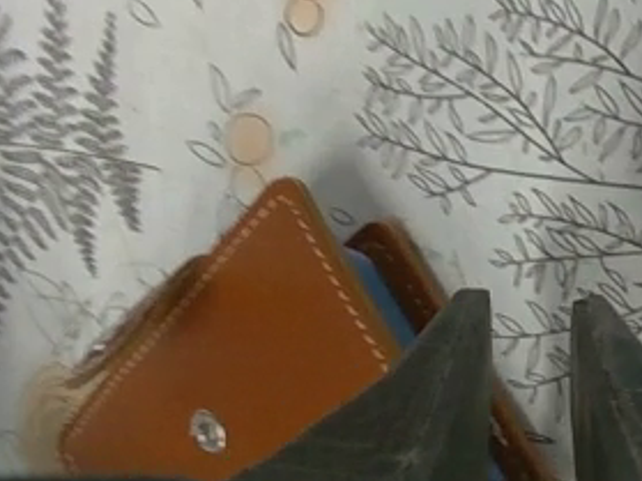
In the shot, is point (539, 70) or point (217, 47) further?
point (217, 47)

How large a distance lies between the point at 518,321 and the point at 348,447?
9.3 cm

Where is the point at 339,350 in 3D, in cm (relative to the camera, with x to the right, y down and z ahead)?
(0.4, 2.0, 18.4)

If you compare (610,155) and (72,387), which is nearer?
(610,155)

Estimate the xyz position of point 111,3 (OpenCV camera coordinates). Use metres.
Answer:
(-0.045, -0.053, 0.236)

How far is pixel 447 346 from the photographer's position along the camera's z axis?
0.386 feet

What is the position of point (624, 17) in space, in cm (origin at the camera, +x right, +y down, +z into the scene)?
(5.0, -3.7, 15.6)

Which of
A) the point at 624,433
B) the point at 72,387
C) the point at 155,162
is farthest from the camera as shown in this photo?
the point at 72,387

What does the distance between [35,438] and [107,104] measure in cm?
9.0

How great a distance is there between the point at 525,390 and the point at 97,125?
0.122m

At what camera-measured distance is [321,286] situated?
0.185 metres

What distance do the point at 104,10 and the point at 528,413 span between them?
133 millimetres

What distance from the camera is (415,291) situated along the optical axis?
18.9 centimetres

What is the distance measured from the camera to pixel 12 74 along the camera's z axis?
0.858 ft

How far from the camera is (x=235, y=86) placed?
0.214 metres

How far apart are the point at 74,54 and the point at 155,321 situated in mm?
71

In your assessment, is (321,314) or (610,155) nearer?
(610,155)

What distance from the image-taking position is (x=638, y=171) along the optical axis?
15.8 centimetres

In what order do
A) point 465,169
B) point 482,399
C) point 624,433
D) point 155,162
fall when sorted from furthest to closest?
point 155,162 > point 465,169 > point 482,399 > point 624,433

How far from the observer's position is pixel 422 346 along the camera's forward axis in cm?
11.9

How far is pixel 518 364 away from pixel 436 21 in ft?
0.210

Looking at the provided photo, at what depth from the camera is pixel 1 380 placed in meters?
0.280

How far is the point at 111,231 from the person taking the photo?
0.245 m
